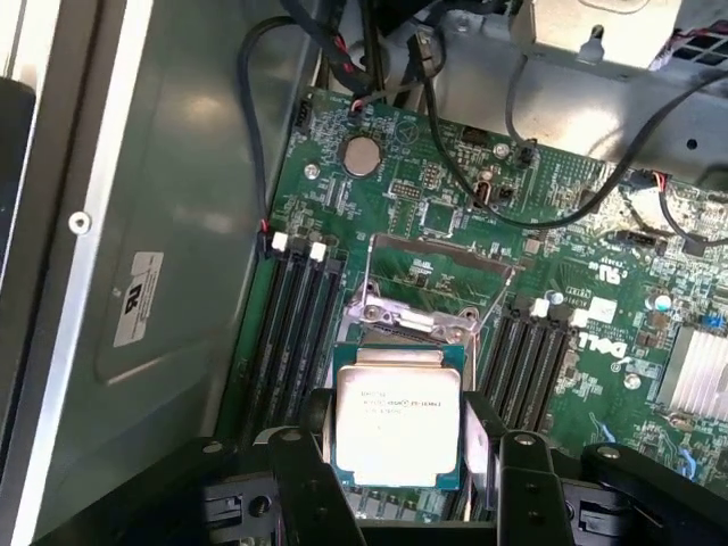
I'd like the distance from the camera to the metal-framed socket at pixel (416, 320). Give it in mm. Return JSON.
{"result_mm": 232}
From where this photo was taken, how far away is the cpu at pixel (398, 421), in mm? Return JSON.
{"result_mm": 140}
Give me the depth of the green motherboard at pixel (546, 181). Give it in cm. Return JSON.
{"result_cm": 23.5}
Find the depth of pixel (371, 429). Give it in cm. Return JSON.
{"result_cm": 14.0}
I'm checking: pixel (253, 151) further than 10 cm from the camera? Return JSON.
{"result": true}
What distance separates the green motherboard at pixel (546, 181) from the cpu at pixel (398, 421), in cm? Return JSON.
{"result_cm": 16.0}
